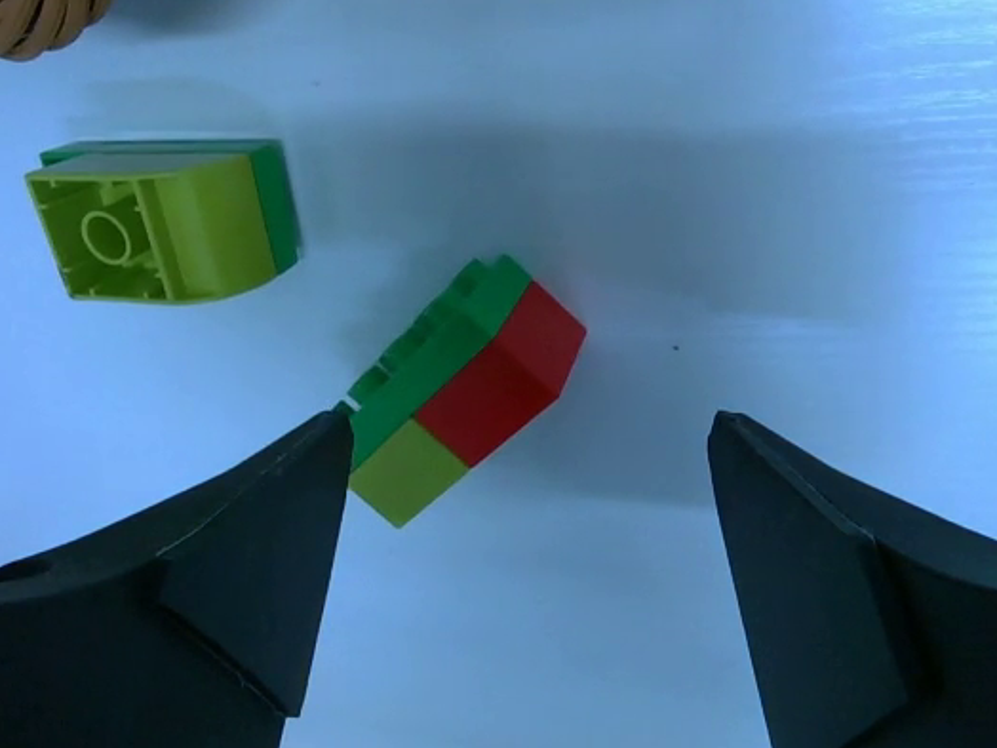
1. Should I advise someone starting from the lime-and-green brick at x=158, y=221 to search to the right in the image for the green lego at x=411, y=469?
Yes.
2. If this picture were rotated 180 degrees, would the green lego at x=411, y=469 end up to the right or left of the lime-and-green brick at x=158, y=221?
Left.
